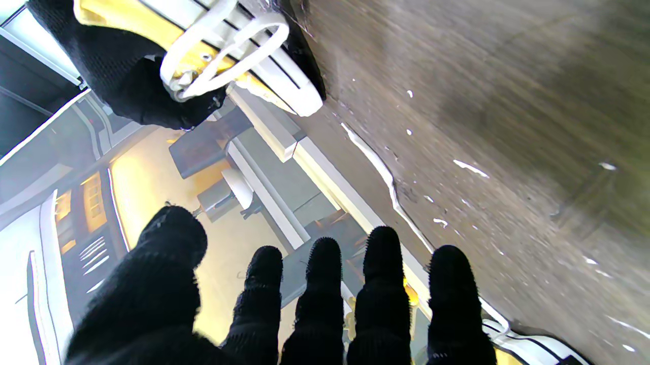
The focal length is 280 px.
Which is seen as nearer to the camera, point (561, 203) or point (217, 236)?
point (561, 203)

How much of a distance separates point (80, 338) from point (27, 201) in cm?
111.8

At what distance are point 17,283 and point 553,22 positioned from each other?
111.0 centimetres

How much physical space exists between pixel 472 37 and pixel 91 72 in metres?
0.225

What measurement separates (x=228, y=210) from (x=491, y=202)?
0.611 metres

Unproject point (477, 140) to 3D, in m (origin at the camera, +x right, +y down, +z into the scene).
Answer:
(0.083, -0.029, 0.141)

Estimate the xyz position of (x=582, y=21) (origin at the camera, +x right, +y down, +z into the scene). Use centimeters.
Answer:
(7.0, -4.6, 7.1)

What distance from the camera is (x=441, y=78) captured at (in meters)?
0.135

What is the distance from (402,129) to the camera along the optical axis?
20.5cm

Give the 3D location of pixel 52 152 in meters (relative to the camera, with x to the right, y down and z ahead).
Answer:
(-0.829, -0.139, 0.863)

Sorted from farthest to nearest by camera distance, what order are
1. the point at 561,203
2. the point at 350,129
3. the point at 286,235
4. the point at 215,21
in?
the point at 286,235 → the point at 350,129 → the point at 215,21 → the point at 561,203

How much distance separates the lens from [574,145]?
0.317 ft

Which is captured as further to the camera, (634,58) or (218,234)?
(218,234)

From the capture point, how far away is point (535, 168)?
0.391 feet

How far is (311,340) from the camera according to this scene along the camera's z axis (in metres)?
0.091

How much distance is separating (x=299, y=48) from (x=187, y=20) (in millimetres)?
145

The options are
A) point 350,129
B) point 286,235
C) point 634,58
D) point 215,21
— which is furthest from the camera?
point 286,235

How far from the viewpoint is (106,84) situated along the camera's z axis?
0.627 ft

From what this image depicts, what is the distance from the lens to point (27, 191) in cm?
82.8

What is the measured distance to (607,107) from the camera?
79mm

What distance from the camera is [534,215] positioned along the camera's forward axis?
14.0 cm

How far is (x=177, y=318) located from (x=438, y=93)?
0.149 m

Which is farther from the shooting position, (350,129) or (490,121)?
(350,129)
